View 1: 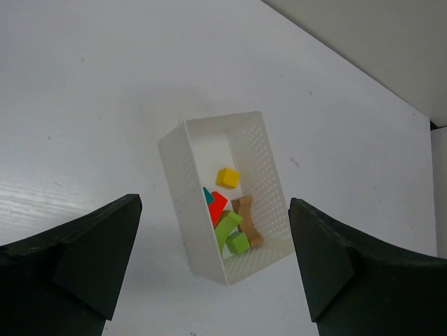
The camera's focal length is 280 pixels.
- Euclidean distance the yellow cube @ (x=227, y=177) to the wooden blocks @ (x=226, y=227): 0.074 m
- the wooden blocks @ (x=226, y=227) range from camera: 0.411 m
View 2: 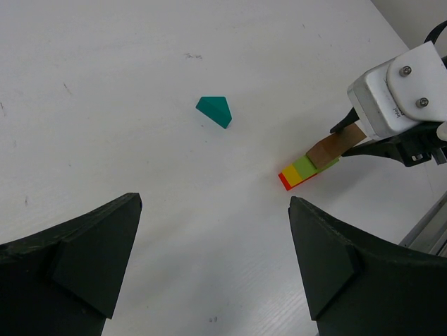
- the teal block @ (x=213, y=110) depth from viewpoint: 0.352 m
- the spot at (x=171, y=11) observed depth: 0.419 m
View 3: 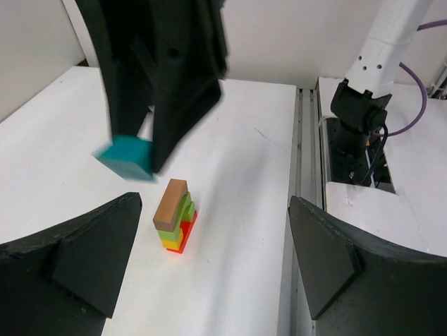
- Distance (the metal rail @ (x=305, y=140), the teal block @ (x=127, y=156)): 0.507 m
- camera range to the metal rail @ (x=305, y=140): 0.618 m
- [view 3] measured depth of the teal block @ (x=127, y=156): 0.176 m
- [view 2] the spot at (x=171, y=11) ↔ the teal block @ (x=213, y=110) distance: 0.190 m
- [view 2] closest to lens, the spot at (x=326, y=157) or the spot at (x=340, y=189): The spot at (x=326, y=157)
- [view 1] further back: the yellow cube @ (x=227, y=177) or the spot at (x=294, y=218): The yellow cube @ (x=227, y=177)
